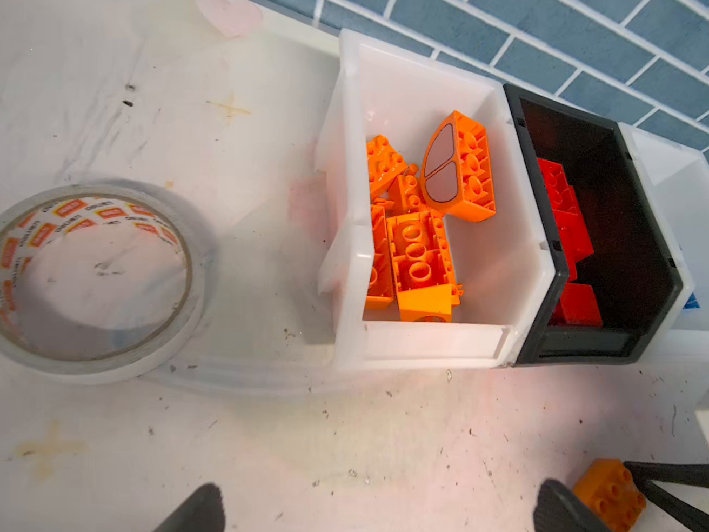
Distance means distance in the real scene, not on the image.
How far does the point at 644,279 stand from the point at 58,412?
36.5 centimetres

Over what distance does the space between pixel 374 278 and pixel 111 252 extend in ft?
0.48

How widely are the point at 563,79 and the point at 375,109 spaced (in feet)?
0.91

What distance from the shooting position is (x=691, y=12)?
33.5 centimetres

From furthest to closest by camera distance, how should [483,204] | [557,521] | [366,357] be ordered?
[483,204] → [366,357] → [557,521]

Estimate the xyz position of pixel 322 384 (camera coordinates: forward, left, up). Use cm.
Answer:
(21.5, 1.8, -6.6)

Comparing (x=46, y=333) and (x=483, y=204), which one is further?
(x=483, y=204)

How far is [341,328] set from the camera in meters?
0.18

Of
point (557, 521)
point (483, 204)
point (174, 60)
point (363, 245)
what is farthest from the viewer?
point (174, 60)

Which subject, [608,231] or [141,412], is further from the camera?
[608,231]

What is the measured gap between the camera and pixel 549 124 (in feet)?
0.93

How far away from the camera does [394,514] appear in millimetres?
198

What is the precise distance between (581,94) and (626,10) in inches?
3.48

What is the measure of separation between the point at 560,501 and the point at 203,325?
0.613 feet

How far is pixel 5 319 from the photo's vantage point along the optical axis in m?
0.17

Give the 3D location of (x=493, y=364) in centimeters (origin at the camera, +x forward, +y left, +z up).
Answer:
(22.1, -8.8, -5.8)

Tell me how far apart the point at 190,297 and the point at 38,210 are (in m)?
0.08

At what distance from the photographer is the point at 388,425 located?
0.713 ft

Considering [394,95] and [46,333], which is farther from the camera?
[394,95]

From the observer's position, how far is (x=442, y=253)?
8.64 inches

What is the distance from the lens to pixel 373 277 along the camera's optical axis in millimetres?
231

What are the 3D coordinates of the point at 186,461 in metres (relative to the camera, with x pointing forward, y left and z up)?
(0.181, 0.081, -0.090)

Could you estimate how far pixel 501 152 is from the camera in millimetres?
242
